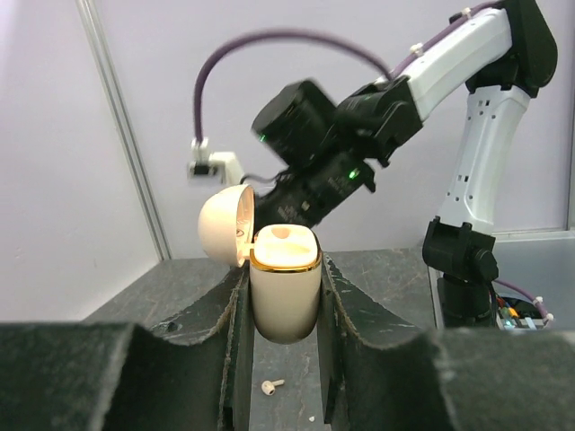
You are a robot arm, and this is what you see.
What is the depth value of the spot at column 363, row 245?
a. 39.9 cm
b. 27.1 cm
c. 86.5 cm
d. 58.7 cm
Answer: c.
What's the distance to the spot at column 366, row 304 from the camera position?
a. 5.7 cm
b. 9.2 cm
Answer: b.
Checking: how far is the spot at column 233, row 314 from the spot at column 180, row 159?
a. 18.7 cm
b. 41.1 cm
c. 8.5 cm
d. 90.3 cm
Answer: d.
